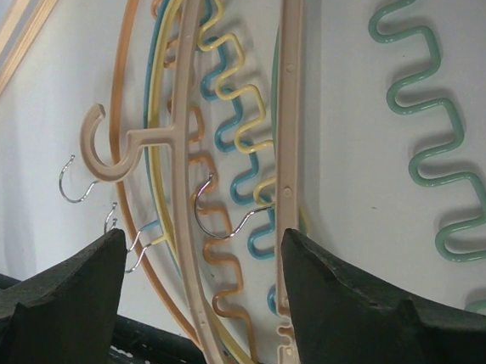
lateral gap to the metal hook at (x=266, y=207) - 4.8 cm to the right
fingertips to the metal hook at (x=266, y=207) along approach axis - 9.4 cm
